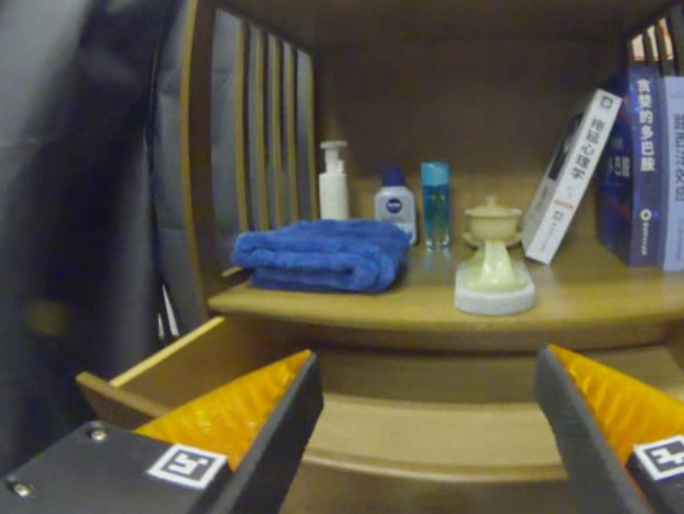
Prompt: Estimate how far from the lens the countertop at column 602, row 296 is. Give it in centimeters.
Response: 34.7 cm.

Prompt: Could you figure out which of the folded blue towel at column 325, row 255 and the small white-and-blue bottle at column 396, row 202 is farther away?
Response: The small white-and-blue bottle.

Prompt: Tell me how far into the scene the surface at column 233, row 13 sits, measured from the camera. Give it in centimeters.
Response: 43.7 cm.

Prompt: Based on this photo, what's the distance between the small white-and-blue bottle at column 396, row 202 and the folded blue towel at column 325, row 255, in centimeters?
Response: 22.6 cm.

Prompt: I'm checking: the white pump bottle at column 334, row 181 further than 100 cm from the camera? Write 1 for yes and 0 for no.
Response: 0

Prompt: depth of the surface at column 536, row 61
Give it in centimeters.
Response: 54.7 cm.

